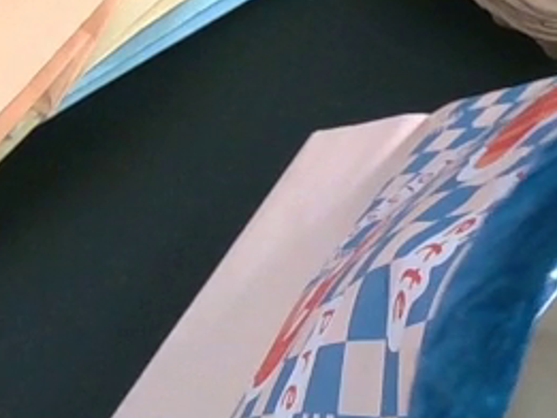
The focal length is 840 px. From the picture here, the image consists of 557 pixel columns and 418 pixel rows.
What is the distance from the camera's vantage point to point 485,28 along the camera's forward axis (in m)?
0.532

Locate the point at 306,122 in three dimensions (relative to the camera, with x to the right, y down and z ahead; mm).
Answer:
(18, -52, 518)

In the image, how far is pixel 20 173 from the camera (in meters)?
0.537

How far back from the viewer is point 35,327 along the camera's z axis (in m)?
0.478

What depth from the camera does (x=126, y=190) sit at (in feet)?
1.692

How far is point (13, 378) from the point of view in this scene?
46.3cm

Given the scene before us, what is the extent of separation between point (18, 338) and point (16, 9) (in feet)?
0.633

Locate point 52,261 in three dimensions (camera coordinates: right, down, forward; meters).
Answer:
(-0.125, 0.030, 0.499)

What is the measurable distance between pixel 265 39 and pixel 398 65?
90 millimetres

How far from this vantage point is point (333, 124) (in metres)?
0.513

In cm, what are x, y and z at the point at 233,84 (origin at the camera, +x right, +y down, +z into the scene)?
(-2.6, -7.8, 54.5)

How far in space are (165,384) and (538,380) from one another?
19.3 centimetres

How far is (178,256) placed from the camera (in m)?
0.485

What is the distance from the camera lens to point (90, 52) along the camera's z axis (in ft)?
1.718

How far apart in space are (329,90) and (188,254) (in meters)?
0.136

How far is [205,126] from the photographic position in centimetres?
53.1
